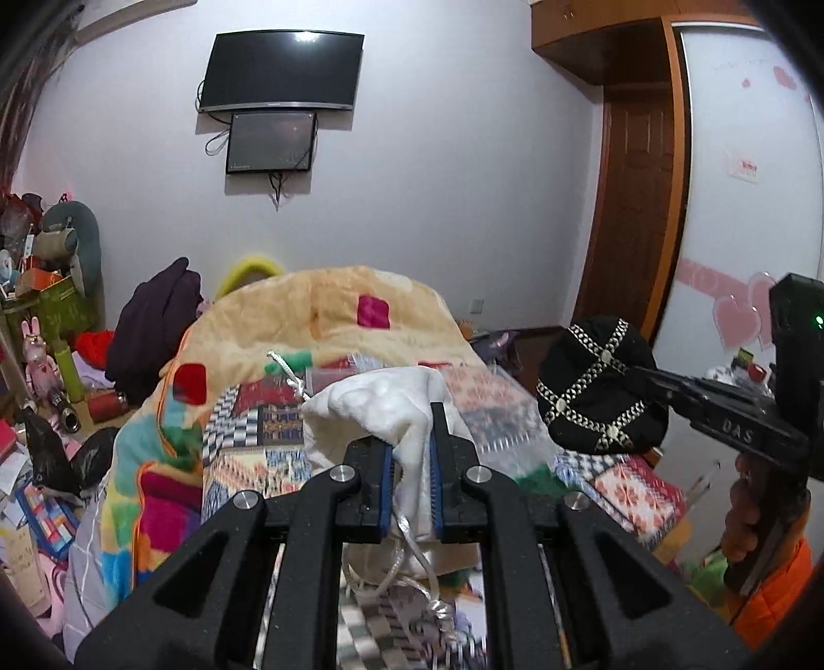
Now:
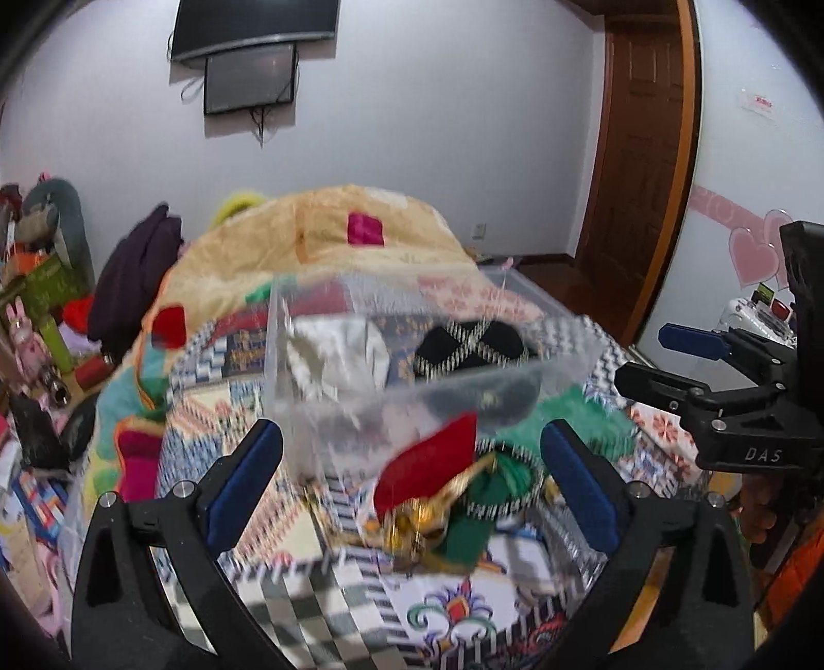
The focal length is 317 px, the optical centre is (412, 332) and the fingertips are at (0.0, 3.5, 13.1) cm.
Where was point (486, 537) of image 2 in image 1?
[468, 574]
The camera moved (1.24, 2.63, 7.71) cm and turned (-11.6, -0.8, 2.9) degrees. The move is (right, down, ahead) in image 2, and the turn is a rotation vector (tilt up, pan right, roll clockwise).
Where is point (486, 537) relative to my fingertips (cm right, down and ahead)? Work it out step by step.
In image 1: (468, 574)
Lens distortion: too large to triangulate
Estimated depth ≈ 14.2 cm
Right of the camera ≈ 4.0 cm
Down from the camera ≈ 11.0 cm
Offset = (right, down, depth) - fingertips = (4.0, 11.0, 14.2) - (0.0, 3.5, 13.1) = (4.0, 7.5, 1.1) cm
Between the fingers? no
